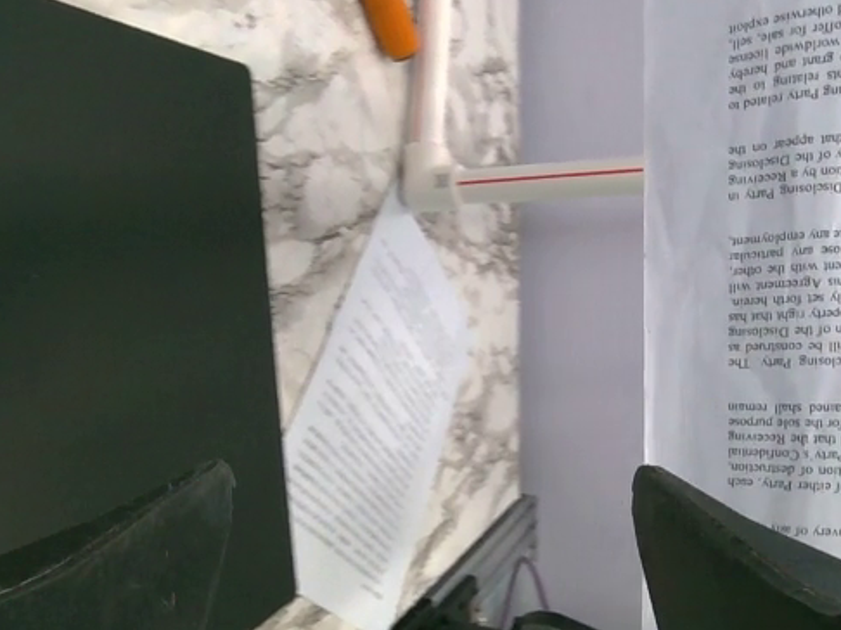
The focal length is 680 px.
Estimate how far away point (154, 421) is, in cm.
31.1
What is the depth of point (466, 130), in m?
0.630
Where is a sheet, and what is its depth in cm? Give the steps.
Location: (364, 440)
Edge pixels: (319, 605), (423, 233)
Apparent size = √((423 - 319)² + (605 - 233)²) = 386 px
Physical size ≈ 29.9 cm
Distance = focal length × physical size / apparent size = 680 × 29.9 / 386 = 52.7 cm
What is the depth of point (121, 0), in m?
0.283
